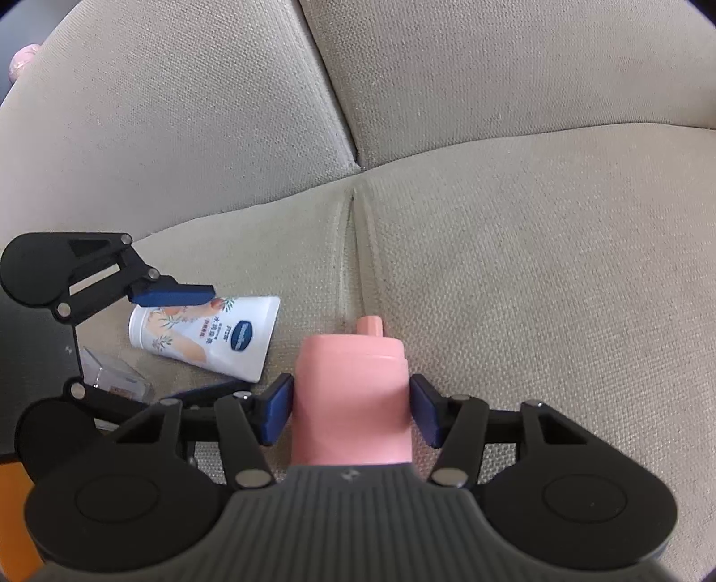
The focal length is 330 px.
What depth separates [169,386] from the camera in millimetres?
204

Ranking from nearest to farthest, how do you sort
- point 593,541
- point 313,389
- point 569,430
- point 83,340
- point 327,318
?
point 593,541 < point 569,430 < point 313,389 < point 327,318 < point 83,340

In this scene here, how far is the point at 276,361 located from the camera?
194 mm

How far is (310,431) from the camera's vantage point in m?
0.118

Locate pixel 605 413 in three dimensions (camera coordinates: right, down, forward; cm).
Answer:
(11.3, 5.0, 11.7)

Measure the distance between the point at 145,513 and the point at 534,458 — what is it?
0.078 metres

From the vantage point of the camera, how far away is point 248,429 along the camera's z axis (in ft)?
0.245

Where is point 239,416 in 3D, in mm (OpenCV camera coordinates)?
(-33, 30, 81)

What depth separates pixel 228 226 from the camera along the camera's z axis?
0.273m

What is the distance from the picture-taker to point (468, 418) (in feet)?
0.271

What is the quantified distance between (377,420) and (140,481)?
0.287 feet

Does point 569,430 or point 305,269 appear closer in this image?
point 569,430

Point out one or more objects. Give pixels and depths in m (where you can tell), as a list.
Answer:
- beige woven-fabric sofa [514, 291]
- small clear box [114, 373]
- pink bottle [353, 398]: 0.121 m

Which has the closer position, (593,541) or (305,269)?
(593,541)

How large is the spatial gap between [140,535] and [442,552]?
1.97 inches

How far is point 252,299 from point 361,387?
0.400 ft

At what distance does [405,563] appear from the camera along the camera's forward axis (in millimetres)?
37

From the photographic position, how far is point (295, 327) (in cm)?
19.8
